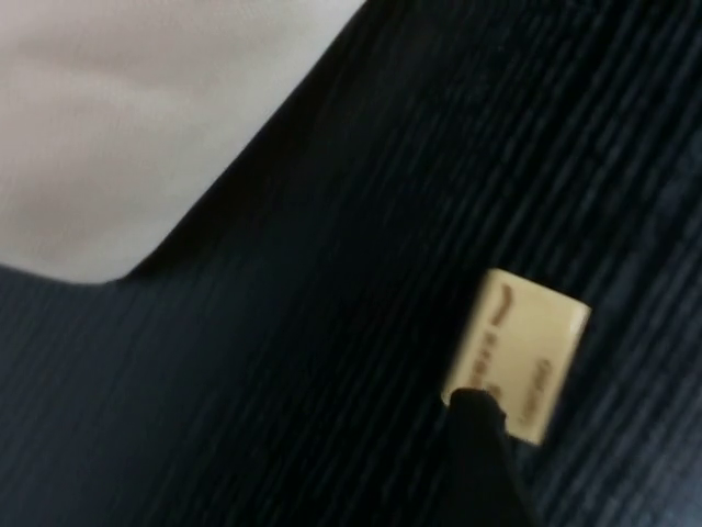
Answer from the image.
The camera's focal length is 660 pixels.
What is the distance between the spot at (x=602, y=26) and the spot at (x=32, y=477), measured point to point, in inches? About 7.8 inches.
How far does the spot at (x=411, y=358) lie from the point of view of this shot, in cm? Approximately 17.8 centimeters.
